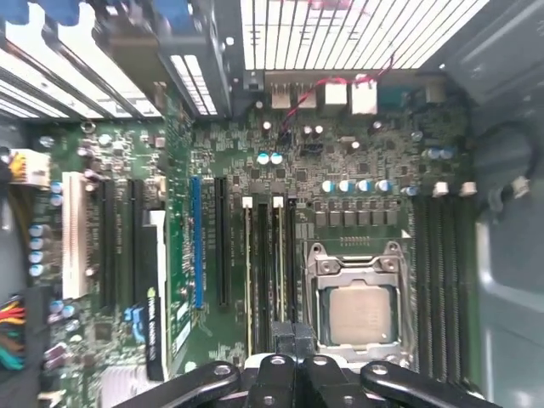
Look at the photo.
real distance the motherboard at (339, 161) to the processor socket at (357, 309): 10.7 centimeters
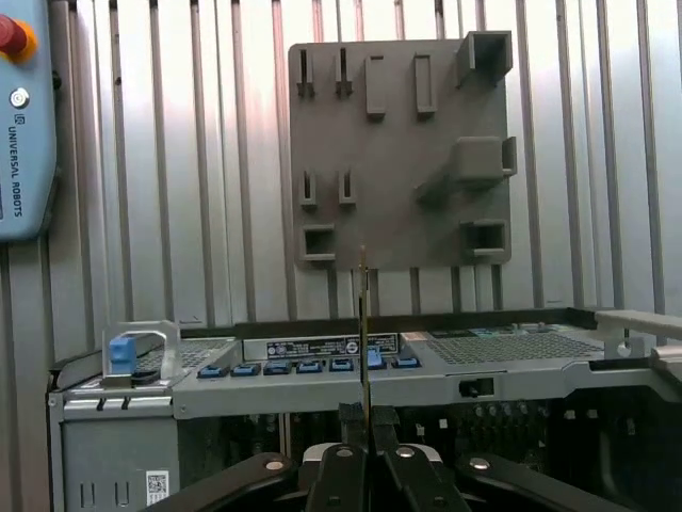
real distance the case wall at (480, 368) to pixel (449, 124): 24.8 centimeters
